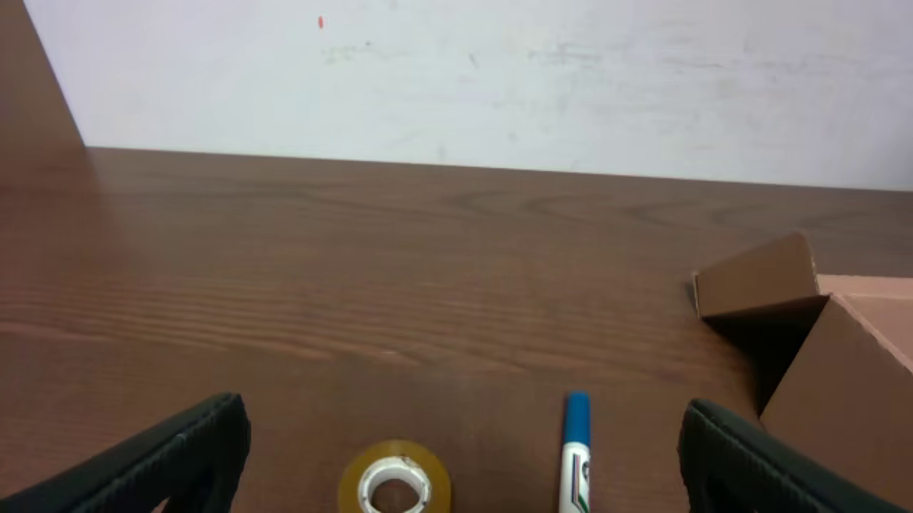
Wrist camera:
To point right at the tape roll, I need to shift 3.0 cm left and 12.8 cm down.
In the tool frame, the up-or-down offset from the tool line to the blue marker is 13.2 cm down.
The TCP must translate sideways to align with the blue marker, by 6.2 cm right.
